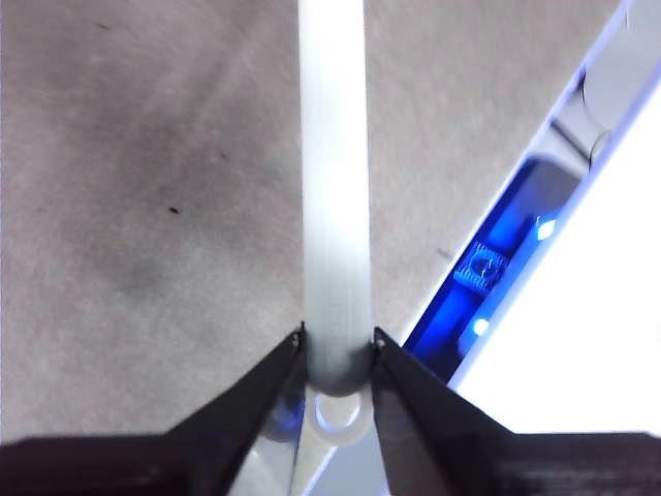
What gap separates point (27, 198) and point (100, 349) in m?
0.098

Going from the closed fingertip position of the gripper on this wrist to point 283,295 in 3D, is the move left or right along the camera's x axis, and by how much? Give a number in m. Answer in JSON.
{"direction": "left", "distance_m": 0.031}

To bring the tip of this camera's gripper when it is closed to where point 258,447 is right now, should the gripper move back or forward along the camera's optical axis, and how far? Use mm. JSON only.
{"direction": "back", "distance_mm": 50}

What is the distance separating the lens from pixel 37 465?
2.09 inches

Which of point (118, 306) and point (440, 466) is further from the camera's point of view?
point (118, 306)

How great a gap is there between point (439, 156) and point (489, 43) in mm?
71

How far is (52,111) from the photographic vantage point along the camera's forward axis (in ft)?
0.908

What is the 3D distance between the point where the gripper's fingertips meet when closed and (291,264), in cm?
13.8

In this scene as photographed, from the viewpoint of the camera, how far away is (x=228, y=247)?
26.8cm

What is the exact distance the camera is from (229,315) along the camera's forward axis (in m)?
0.266

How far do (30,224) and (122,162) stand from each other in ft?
0.211

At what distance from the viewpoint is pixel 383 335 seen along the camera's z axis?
0.408ft

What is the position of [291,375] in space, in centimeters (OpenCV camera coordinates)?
(-1.0, 2.8, 10.5)

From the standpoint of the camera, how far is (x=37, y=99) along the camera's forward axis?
27.8cm

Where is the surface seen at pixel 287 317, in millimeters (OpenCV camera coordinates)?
(-29, 39, 265)

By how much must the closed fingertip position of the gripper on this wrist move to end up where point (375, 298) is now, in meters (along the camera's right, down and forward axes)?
(0.021, 0.001, 0.132)

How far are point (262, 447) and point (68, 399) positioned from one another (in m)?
0.233

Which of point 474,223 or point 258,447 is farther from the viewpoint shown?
point 474,223

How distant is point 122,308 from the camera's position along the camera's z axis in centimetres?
26.8

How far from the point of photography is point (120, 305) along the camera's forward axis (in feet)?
0.880

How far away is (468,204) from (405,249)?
0.044 m

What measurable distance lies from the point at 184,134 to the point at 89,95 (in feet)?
0.202

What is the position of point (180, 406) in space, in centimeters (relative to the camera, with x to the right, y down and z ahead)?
(-8.8, 8.8, 26.4)

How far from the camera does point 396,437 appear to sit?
0.322ft

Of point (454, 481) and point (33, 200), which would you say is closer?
point (454, 481)
